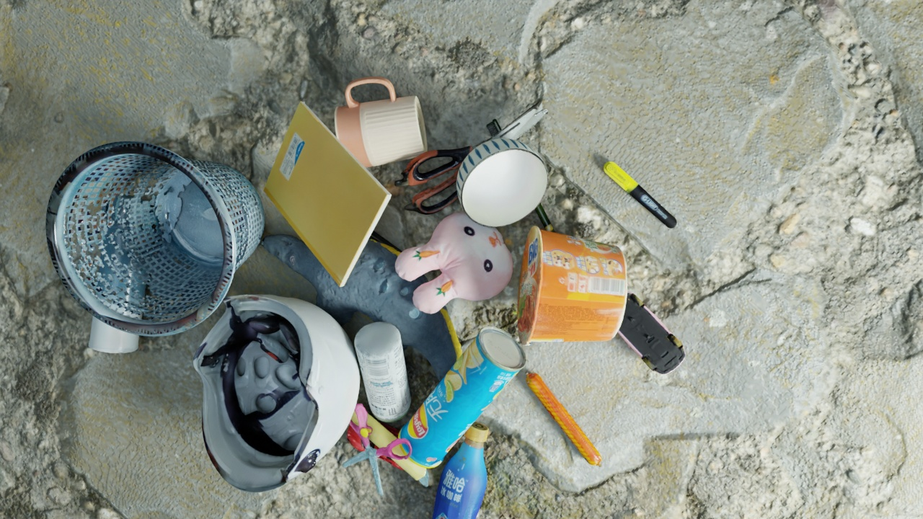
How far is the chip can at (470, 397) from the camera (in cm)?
85.3
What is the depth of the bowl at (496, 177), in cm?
84.6
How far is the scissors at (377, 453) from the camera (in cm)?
89.1
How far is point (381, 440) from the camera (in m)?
0.89
